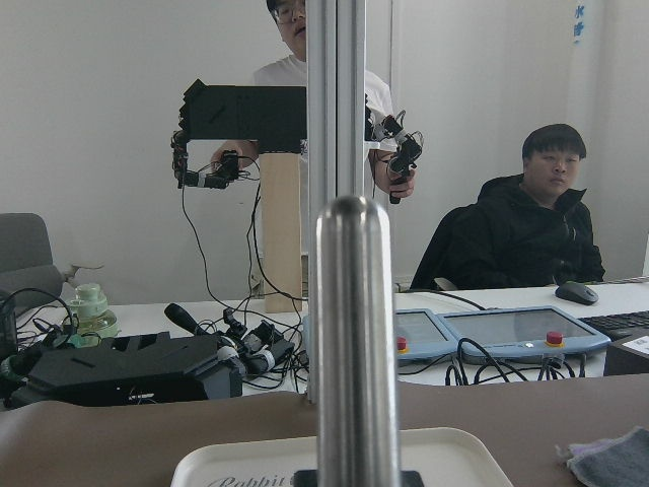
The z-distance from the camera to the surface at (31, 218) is 214.5 centimeters.
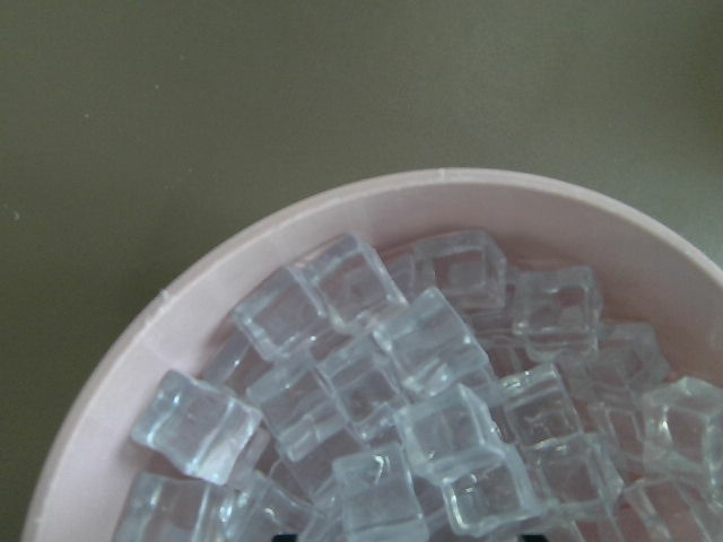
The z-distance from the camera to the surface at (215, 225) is 21.3 centimeters.
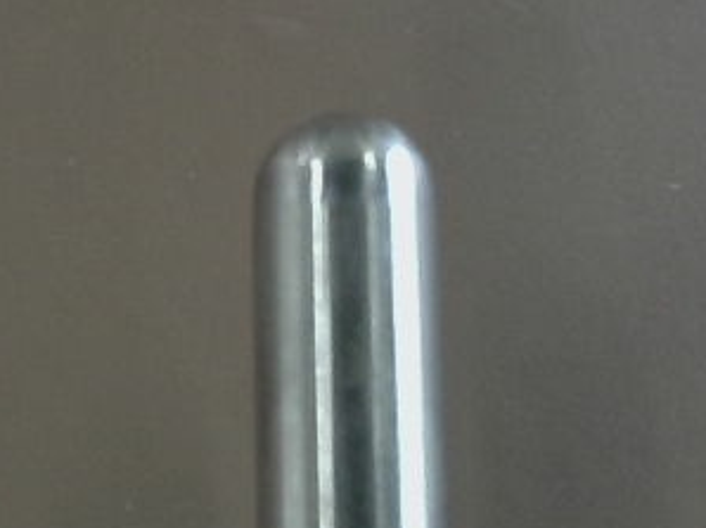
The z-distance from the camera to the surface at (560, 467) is 20.2 centimeters.
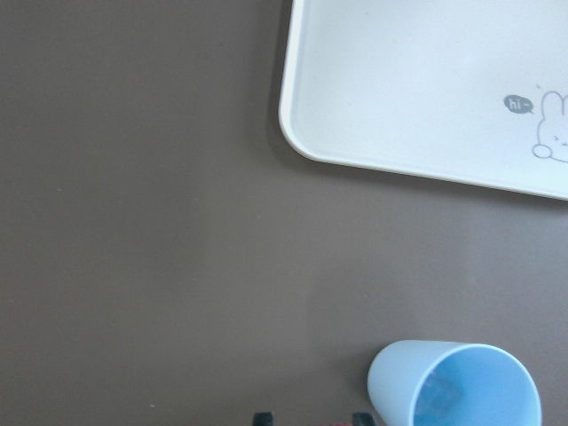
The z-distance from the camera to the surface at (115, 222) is 27.2 centimeters.
